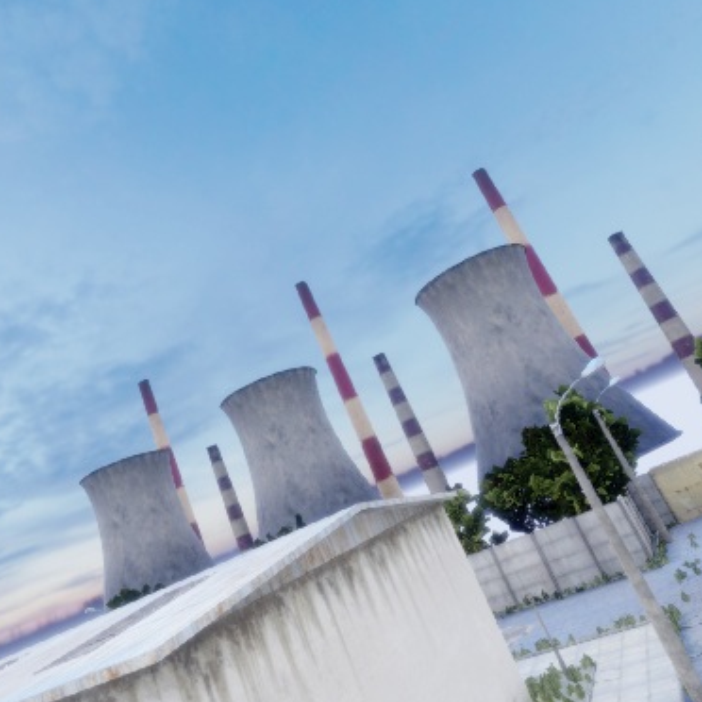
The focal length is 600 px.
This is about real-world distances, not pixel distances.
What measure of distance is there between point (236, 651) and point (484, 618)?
13725 millimetres

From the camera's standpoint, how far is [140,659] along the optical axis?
9146 millimetres

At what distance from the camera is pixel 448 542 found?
23.1 m

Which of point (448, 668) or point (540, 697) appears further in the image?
point (540, 697)

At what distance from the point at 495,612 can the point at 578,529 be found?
7.37 metres

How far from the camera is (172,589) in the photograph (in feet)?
58.1

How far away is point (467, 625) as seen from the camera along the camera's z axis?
2095 cm

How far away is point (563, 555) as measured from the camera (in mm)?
38381

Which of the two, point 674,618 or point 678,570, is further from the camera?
point 678,570

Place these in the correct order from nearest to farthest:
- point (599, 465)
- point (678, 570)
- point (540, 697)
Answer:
point (540, 697) → point (678, 570) → point (599, 465)

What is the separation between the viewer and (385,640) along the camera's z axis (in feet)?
52.7

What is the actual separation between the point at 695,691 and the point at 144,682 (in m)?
17.0

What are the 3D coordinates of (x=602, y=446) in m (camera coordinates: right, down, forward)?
(16.89, 6.47, 42.85)

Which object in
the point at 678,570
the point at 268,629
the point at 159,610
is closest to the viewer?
the point at 268,629

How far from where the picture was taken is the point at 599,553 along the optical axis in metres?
37.5

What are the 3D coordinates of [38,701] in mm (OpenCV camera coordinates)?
(-5243, 5837, 9963)

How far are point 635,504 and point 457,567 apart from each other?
26.9 m

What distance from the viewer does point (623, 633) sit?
27618 mm

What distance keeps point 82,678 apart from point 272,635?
392 cm

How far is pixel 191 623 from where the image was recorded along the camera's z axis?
9.90 meters

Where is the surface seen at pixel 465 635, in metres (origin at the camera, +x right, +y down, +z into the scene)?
(3.60, 9.25, 20.45)

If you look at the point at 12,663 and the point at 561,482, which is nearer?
the point at 12,663

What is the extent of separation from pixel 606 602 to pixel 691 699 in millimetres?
14147
